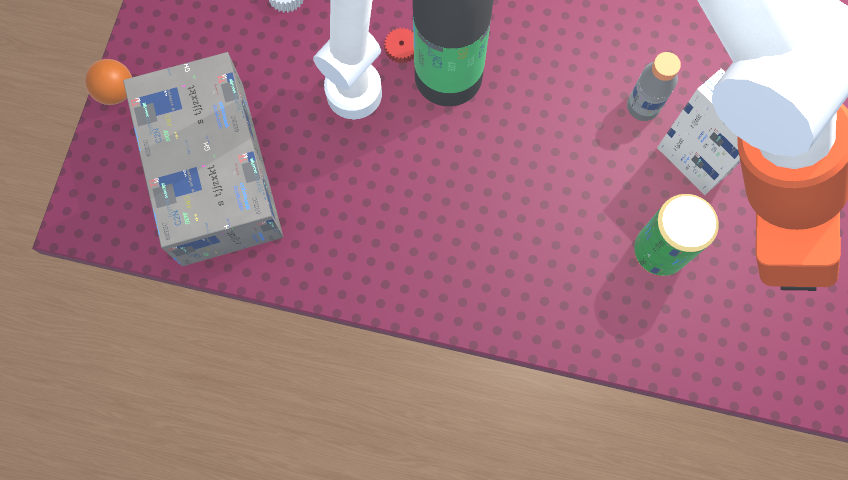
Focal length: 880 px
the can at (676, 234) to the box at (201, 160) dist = 21.2 in
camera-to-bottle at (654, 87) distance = 40.9 in
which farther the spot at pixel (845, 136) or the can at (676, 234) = the can at (676, 234)
